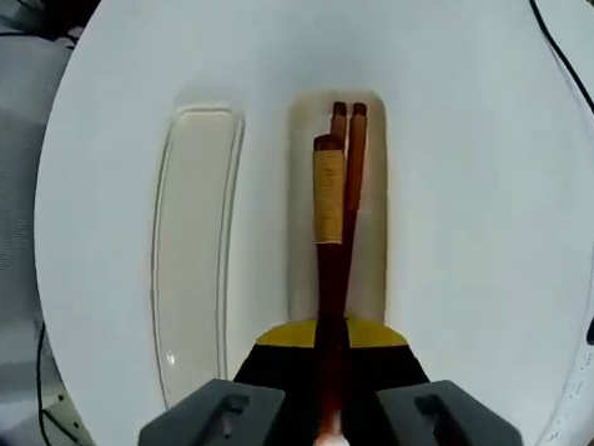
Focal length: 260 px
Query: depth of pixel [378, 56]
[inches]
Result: Estimated at 5.8 in.
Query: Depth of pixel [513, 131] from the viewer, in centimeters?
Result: 13.7 cm.
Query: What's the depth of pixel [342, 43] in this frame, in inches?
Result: Estimated at 5.9 in.
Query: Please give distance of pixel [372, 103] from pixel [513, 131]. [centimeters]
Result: Roughly 11.3 cm.
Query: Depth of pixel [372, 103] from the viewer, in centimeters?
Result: Maybe 14.7 cm.
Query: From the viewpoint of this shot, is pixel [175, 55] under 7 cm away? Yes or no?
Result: no
